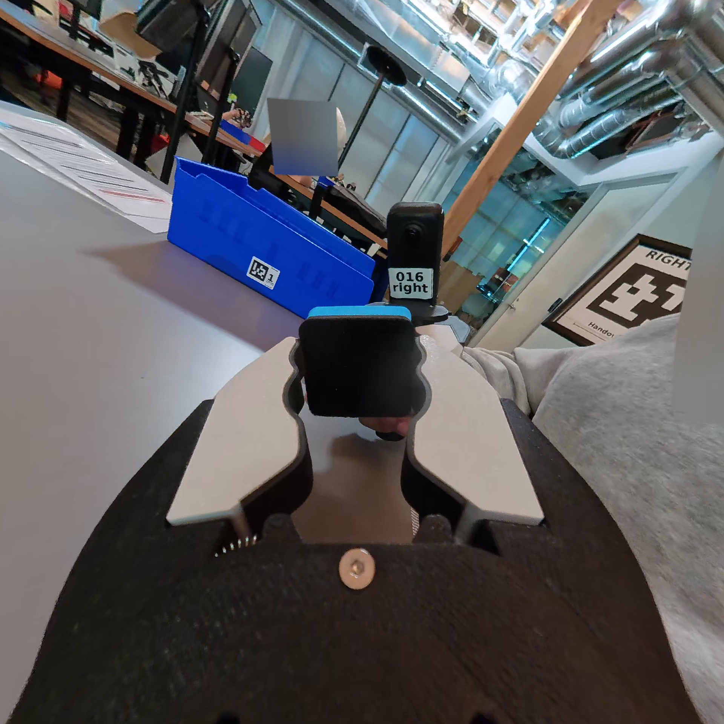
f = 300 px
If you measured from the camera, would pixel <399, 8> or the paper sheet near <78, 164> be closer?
paper sheet near <78, 164>
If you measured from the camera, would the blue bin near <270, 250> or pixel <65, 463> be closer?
pixel <65, 463>
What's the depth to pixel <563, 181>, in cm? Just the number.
410.4
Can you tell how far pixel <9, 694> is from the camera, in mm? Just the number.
94
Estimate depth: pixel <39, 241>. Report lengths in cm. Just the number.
26.9
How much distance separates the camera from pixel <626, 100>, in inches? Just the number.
94.6
